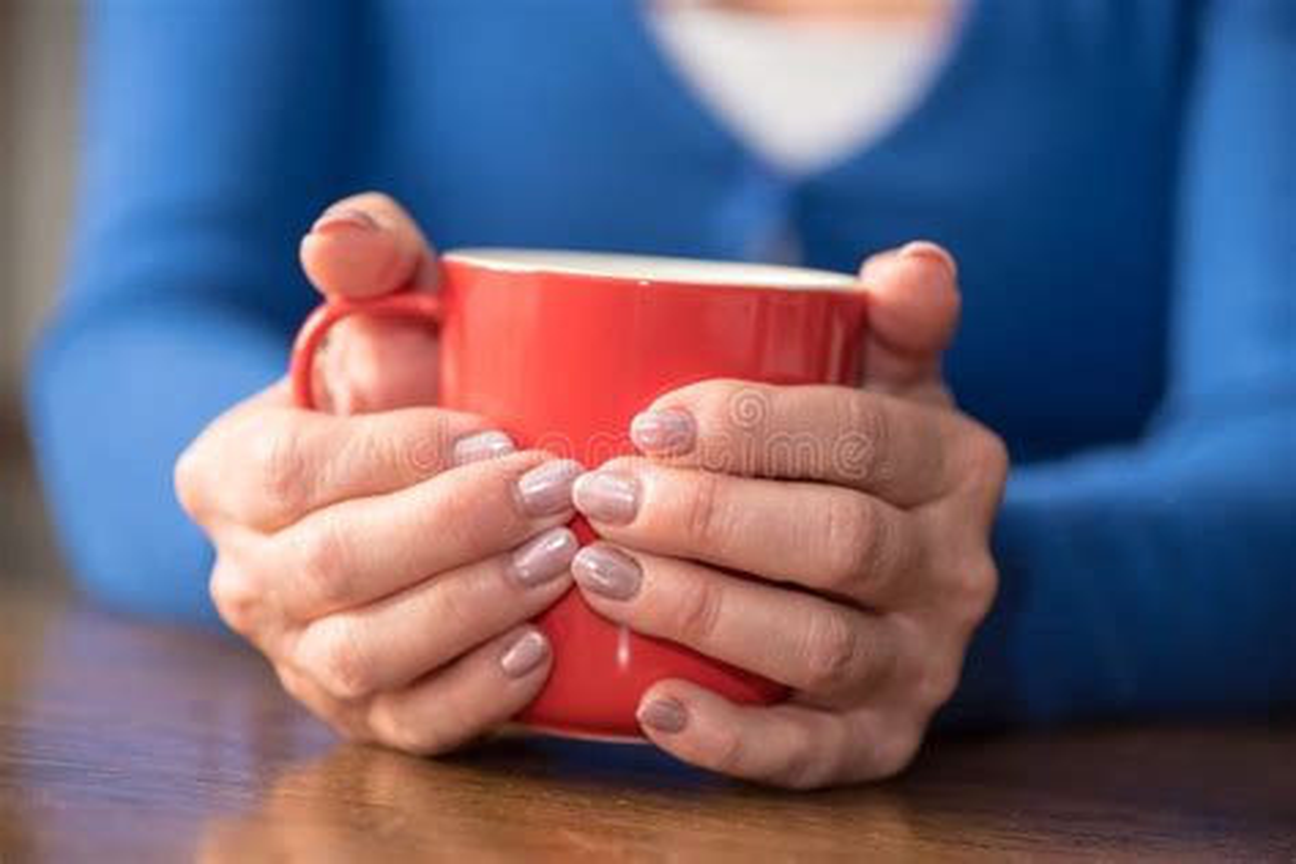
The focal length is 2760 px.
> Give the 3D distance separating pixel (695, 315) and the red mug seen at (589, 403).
Around 2.8 cm.
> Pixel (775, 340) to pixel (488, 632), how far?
Around 8.5 cm.
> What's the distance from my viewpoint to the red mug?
It's roughly 55.8 cm from the lens.
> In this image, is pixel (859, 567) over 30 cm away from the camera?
yep
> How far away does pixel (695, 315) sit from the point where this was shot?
55.2 cm, roughly.
